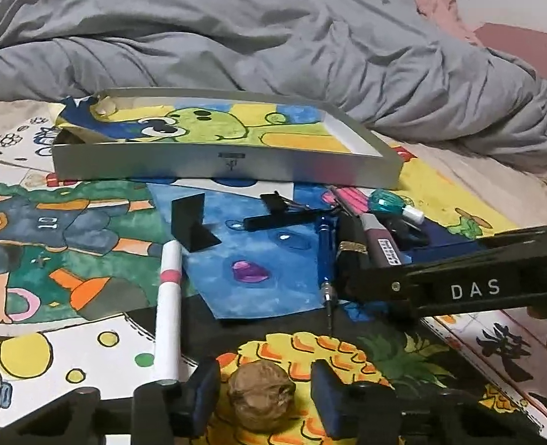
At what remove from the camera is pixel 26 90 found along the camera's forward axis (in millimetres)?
512

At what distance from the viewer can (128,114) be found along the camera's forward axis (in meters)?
0.488

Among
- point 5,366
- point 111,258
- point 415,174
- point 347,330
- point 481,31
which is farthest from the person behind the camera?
point 481,31

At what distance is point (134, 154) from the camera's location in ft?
1.016

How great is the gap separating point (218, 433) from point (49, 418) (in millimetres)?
81

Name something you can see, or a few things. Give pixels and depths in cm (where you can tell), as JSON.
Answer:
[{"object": "walnut", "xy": [262, 401], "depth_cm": 12.5}, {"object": "pineapple drawing", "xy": [311, 349]}, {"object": "white marker", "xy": [170, 314], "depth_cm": 17.5}]

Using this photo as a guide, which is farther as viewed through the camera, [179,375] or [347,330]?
[347,330]

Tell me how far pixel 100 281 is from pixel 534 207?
587mm

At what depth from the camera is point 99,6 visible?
50.8 cm

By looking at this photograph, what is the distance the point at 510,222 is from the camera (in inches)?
15.01

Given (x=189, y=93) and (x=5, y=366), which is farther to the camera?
(x=189, y=93)

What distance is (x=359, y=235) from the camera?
0.264 meters

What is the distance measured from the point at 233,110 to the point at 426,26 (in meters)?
0.440

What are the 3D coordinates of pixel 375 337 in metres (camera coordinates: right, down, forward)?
(0.059, 0.065, 0.202)

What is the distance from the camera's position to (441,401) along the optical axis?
8.2cm

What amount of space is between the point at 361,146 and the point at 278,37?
10.14 inches

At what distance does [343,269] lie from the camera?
22.9cm

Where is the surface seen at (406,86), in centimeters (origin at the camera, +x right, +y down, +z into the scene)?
(22.3, -23.7, 57.7)
